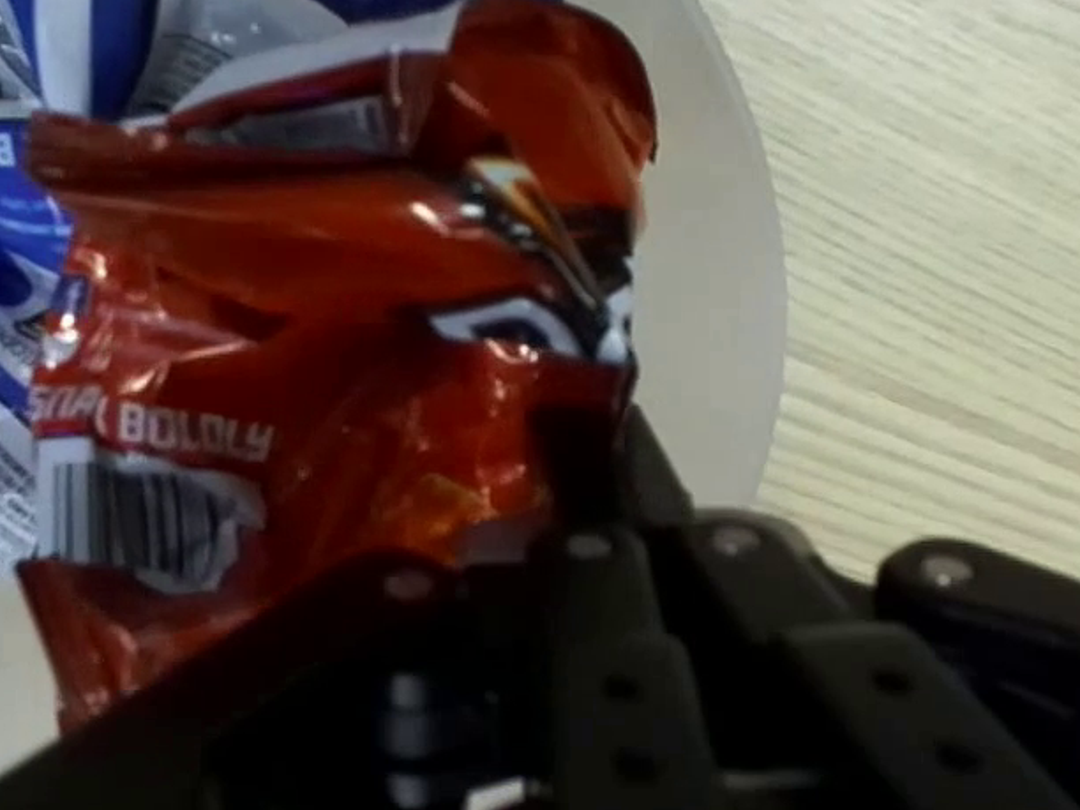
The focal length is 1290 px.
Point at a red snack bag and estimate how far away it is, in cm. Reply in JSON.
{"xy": [346, 283], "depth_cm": 15.0}
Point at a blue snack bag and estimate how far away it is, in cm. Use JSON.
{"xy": [64, 0], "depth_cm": 19.1}
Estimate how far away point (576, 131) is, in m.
0.15
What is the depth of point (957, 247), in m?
0.29
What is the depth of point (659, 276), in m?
0.21
